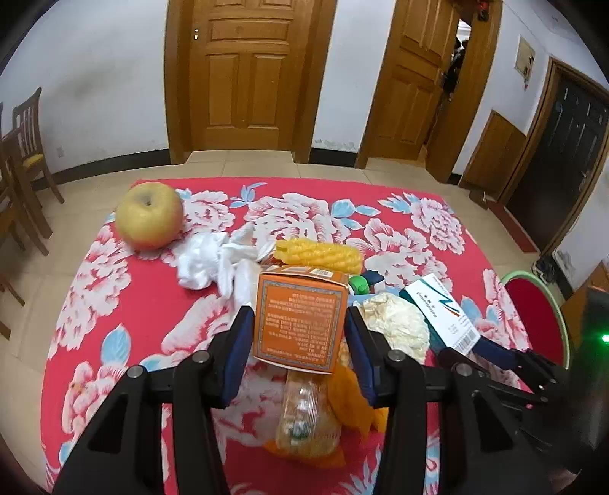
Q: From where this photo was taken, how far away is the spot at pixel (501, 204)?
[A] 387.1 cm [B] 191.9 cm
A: [B] 191.9 cm
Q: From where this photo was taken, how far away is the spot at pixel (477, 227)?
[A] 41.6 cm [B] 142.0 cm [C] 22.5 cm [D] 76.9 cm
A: [B] 142.0 cm
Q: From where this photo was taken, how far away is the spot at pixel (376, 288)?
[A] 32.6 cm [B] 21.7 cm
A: [B] 21.7 cm
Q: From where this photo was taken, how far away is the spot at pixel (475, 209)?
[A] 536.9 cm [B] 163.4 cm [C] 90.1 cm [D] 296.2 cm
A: [B] 163.4 cm
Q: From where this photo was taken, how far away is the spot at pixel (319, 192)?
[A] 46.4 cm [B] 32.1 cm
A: [B] 32.1 cm
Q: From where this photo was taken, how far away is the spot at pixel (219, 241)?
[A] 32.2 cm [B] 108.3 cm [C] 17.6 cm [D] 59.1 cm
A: [C] 17.6 cm
